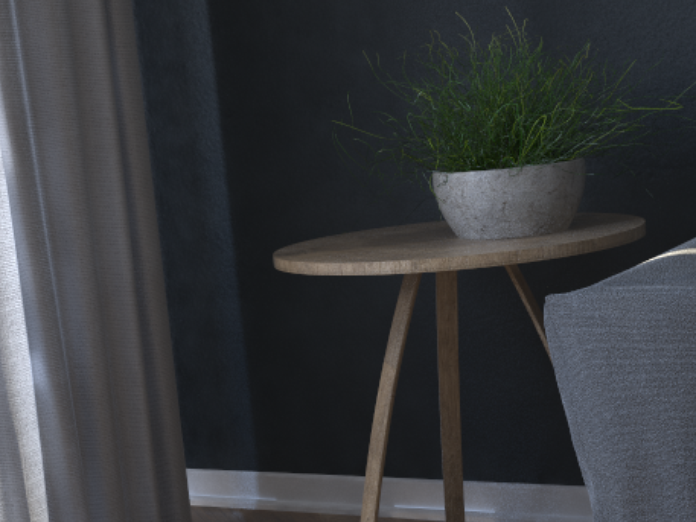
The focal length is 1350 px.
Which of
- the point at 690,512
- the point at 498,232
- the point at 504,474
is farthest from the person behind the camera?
the point at 504,474

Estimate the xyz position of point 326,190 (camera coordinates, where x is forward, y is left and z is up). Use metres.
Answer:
(2.73, 0.04, 0.14)

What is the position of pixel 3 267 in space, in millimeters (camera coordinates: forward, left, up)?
(2123, 550, -9)

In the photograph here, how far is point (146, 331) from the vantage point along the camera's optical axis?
2.53 m

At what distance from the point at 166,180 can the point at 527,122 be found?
3.35ft

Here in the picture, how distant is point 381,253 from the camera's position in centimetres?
207

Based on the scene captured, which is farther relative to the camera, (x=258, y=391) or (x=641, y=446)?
(x=258, y=391)

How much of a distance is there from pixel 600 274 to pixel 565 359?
0.90 metres

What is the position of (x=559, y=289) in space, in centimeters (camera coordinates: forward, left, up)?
(257, -39, -6)

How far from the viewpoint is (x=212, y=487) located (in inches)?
116

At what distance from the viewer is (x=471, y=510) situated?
8.84 feet

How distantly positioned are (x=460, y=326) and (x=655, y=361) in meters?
1.08

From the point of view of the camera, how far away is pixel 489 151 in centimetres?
207

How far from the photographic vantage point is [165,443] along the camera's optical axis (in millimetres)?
2557

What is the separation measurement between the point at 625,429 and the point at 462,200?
0.59 metres

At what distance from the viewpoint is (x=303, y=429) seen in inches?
112

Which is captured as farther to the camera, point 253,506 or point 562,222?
point 253,506

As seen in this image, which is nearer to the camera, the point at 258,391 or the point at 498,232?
the point at 498,232

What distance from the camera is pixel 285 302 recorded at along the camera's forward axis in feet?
9.22

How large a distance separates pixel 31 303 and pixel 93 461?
0.33 meters

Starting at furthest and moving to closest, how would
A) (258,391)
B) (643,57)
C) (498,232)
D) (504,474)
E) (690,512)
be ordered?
(258,391) → (504,474) → (643,57) → (498,232) → (690,512)

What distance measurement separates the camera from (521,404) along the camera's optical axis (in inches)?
103

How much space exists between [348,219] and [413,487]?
1.83ft
